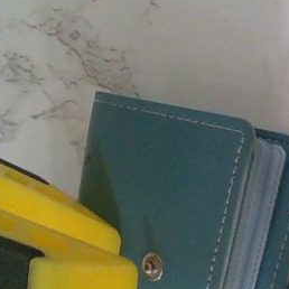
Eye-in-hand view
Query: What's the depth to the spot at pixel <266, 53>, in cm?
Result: Approximately 13.7 centimetres.
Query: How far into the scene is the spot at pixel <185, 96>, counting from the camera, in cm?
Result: Approximately 15.5 centimetres.
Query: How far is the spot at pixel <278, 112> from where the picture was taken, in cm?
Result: Approximately 13.2 centimetres.
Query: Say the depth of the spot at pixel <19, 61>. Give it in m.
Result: Approximately 0.217 metres.
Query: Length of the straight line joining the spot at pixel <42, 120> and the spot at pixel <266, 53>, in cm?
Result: Approximately 10.7 centimetres.
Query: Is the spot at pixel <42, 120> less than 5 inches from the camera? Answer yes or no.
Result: No.
